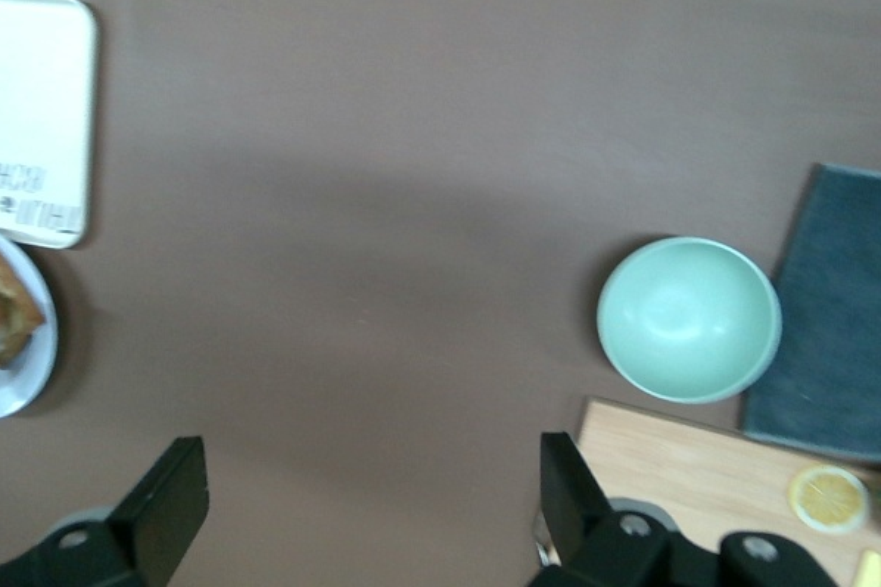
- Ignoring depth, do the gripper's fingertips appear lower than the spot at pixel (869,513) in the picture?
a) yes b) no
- b) no
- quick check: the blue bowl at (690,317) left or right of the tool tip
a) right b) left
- a) right
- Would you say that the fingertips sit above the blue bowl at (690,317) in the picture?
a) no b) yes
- a) no
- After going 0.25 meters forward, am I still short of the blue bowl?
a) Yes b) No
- a) Yes
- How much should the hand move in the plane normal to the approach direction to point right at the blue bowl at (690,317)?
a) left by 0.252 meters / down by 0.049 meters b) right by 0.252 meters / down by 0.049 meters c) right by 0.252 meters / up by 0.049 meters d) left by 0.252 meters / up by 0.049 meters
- b) right by 0.252 meters / down by 0.049 meters
